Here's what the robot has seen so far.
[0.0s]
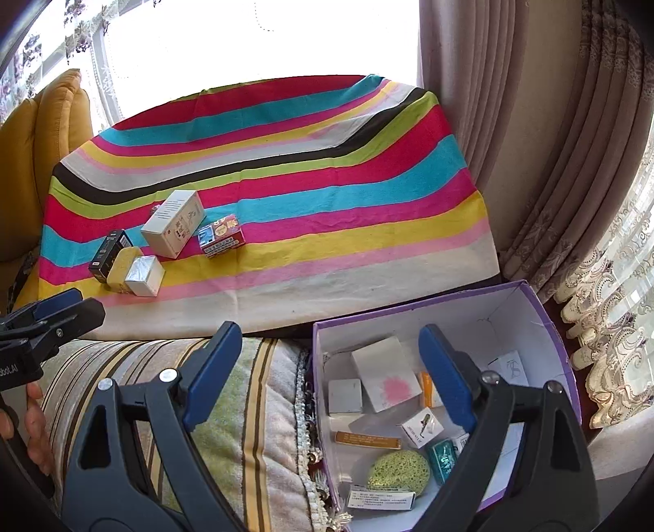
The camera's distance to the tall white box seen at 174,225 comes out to 29.7 centimeters.
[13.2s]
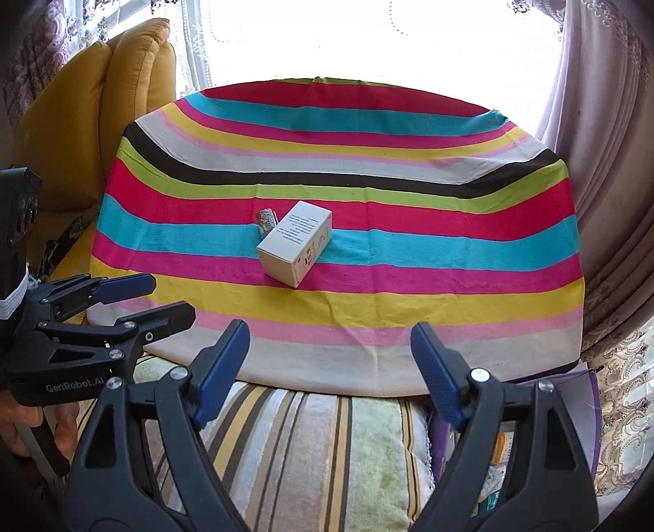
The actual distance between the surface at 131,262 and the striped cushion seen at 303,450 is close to 38.1 centimeters.
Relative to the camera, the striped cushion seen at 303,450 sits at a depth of 14.6 centimeters.
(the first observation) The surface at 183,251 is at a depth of 31.9 centimeters.
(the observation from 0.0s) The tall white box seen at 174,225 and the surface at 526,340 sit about 52.5 centimeters from each other.
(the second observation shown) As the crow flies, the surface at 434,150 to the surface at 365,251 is 35.7 centimeters.
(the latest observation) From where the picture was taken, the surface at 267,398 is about 20.2 centimeters away.
